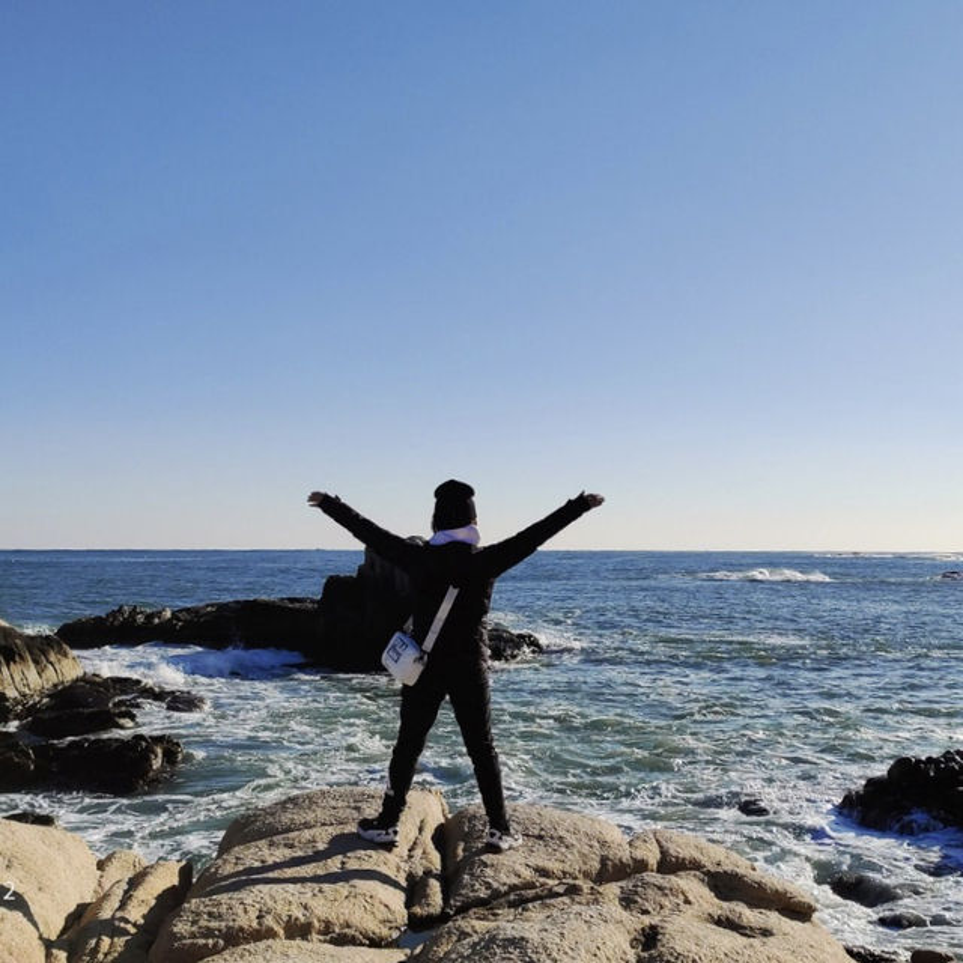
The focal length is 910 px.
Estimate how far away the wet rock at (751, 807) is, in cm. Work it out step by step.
Opposite edges: (737, 807), (768, 809)
Physical size ≈ 38.7 cm
Size in the image = √((768 − 737)² + (809 − 807)²) = 31 px
Distance from the camera = focal length × physical size ÷ size in the image = 910 × 38.7 ÷ 31 = 1136.0 cm
